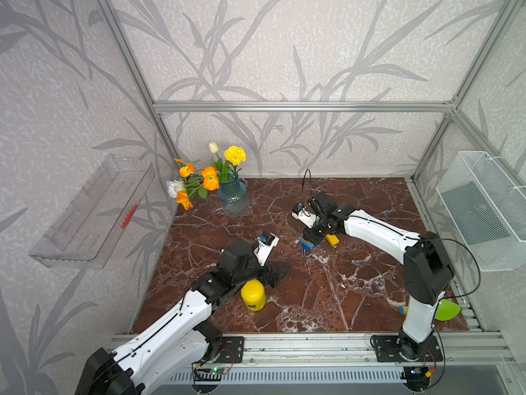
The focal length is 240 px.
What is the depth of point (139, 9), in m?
0.733
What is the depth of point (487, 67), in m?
0.827
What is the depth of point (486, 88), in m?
0.836
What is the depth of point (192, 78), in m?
0.893
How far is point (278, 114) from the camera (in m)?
1.014
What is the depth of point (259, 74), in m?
0.891
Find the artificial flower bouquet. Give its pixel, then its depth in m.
(222, 171), 0.888 m
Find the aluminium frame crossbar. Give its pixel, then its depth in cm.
(428, 107), 95.4 cm
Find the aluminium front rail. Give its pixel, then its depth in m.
(284, 351), 0.764 m
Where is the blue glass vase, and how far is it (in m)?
(234, 199), 0.993 m
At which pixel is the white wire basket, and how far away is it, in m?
(512, 238), 0.601 m
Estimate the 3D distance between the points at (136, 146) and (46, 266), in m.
0.487
